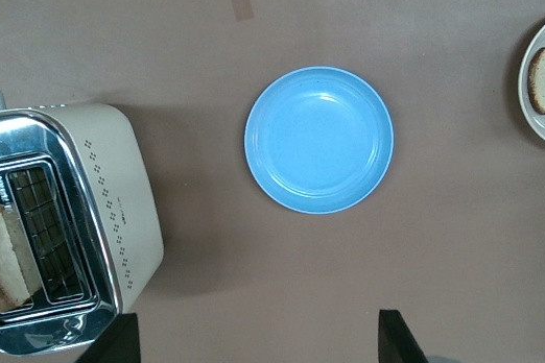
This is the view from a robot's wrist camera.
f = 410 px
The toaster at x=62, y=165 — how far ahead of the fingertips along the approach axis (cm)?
Roughly 22.1 centimetres

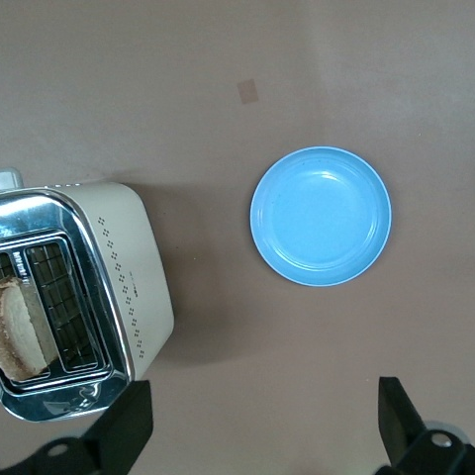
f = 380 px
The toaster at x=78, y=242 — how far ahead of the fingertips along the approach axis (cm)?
Roughly 22.1 centimetres

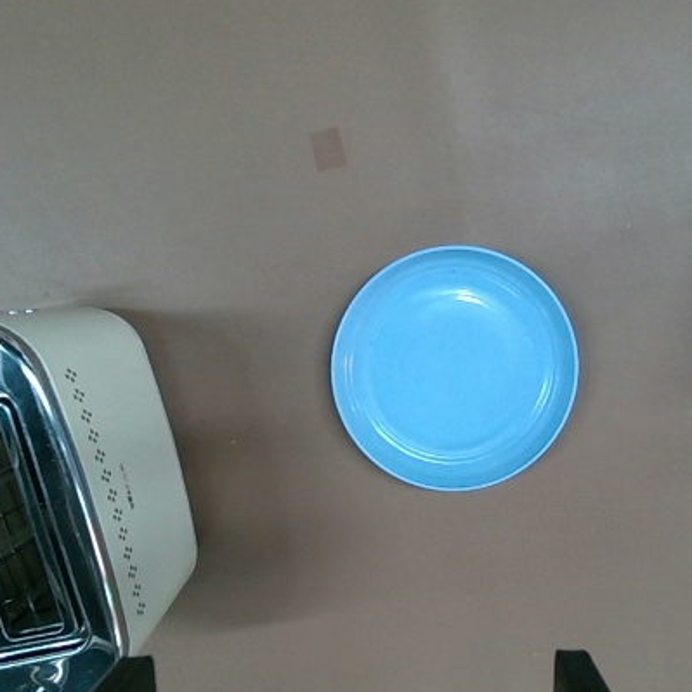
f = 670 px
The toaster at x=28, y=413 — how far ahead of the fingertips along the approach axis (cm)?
Roughly 22.1 centimetres

